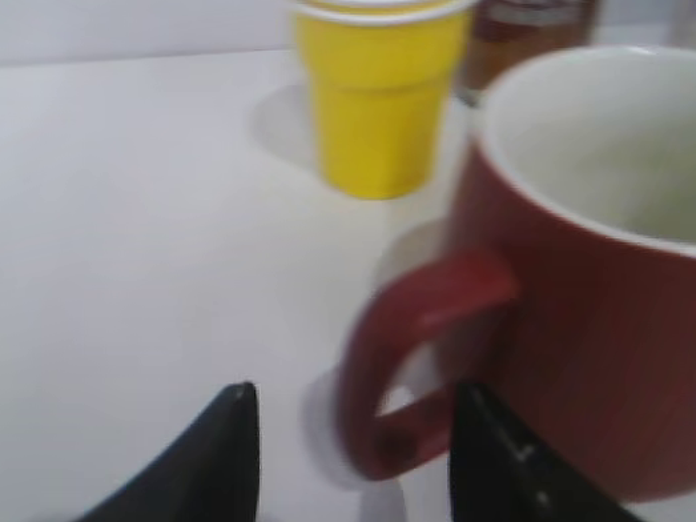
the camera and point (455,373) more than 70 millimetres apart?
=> Yes.
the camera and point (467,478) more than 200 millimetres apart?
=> No.
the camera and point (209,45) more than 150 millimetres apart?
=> Yes.
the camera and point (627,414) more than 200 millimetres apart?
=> No.
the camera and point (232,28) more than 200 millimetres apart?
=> Yes.
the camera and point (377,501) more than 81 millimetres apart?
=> Yes.
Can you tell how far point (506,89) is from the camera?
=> 157 millimetres.
